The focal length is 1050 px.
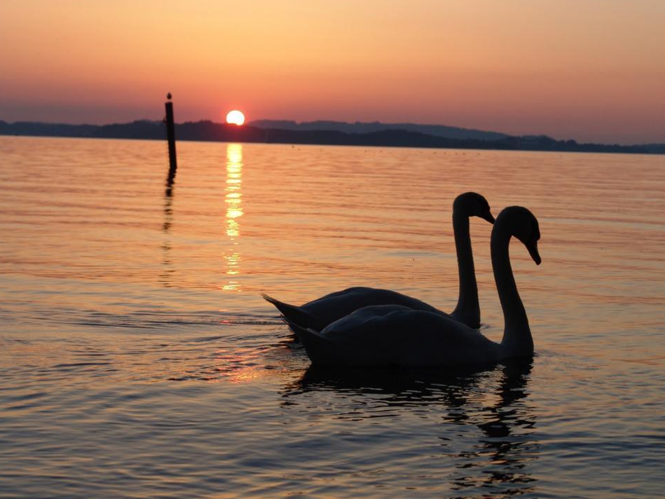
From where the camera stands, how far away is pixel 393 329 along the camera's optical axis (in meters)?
10.7

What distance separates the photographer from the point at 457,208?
1442 cm

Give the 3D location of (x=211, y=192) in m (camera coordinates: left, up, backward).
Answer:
(5.51, 2.61, -47.86)

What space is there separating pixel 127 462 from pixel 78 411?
1578 mm

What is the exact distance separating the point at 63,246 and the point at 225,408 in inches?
556

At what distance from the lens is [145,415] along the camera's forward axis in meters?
8.71

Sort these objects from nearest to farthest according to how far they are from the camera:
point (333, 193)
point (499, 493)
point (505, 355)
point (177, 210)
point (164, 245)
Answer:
point (499, 493)
point (505, 355)
point (164, 245)
point (177, 210)
point (333, 193)

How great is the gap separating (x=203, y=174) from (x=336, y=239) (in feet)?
152

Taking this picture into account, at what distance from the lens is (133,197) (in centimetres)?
4095

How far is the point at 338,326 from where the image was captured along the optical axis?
10.8 meters

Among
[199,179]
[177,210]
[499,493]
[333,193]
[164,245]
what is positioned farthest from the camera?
[199,179]

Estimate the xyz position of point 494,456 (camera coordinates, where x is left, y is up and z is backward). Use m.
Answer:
(-1.23, -1.57, -7.93)

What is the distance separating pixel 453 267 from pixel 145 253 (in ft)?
20.6

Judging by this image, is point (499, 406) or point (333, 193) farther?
point (333, 193)

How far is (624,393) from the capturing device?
1013 cm

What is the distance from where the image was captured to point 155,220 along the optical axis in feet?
99.0

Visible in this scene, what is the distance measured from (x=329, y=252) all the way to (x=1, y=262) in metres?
6.82

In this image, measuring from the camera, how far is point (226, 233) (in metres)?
27.1

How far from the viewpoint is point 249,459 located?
7.55m

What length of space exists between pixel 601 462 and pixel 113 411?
399 cm

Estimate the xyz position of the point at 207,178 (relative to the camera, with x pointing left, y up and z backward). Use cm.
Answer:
(773, 441, -6488)

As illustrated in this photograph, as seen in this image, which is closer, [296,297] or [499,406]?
[499,406]

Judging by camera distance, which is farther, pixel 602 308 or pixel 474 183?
pixel 474 183
